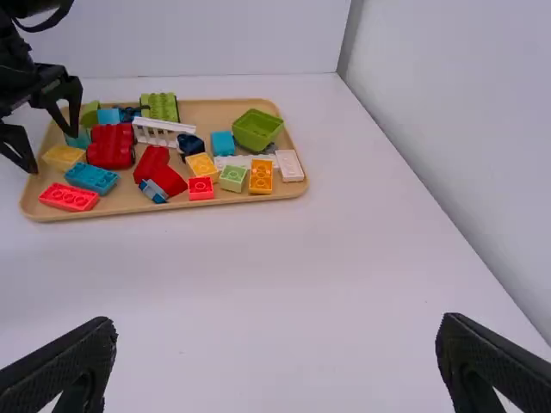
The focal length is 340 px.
Q: would 60 cm of forward travel leave the gripper short of the orange block at <261, 180>
True or false?
A: false
Q: Lateral shift needed to align the end effector with the orange block at <261, 180>? [centimetres] Answer in a sentence.
A: The lateral offset of the orange block at <261, 180> from the gripper fingertips is 2.4 cm left.
